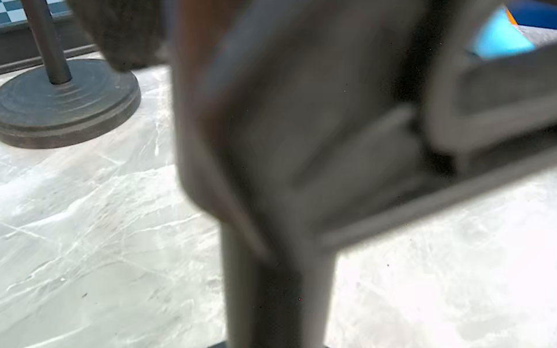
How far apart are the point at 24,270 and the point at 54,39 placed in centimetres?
17.2

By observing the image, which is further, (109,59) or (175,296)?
(175,296)

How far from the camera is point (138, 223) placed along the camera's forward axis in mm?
224

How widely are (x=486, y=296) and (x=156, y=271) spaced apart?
6.46 inches

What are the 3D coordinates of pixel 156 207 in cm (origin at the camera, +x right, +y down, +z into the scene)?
(-7.4, 1.9, 23.4)

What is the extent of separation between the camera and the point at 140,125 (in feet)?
0.980

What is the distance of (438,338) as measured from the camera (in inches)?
6.88

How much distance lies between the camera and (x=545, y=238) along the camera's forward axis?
21.9cm

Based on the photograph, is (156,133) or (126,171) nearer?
(126,171)

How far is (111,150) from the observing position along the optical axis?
0.907ft

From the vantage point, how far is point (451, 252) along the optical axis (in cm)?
21.1

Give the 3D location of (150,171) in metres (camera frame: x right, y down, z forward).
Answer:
(-0.086, -0.002, 0.259)

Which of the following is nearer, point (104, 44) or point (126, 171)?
point (104, 44)

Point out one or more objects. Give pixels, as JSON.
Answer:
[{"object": "dark pole", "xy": [271, 317]}]

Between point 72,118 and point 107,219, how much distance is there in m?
0.093

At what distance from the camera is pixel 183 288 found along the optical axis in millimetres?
193

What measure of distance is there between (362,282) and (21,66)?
37.2cm

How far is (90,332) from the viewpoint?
0.175 metres
